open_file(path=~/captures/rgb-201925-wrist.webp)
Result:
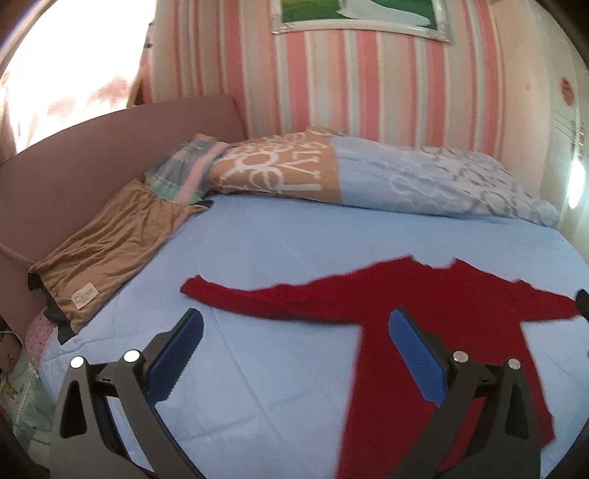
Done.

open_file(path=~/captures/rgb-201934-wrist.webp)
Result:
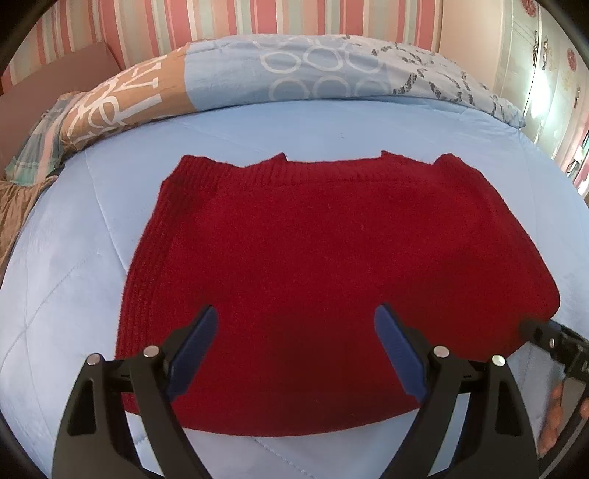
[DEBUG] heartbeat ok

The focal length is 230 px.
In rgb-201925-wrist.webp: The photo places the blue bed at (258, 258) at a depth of 59 cm.
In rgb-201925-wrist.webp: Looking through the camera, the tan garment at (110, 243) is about 56 cm away.
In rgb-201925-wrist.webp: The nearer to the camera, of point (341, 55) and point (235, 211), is point (235, 211).
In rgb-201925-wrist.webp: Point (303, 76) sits 137 cm from the camera.
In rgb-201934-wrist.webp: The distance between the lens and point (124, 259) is 21 cm.
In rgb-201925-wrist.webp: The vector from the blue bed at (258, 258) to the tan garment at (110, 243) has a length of 51 cm.
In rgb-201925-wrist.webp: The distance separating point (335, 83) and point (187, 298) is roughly 165 cm.
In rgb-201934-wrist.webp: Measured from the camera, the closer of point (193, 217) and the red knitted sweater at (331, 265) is the red knitted sweater at (331, 265).
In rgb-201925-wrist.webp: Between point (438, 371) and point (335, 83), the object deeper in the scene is point (335, 83).
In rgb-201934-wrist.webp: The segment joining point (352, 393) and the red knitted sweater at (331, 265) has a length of 9 cm.
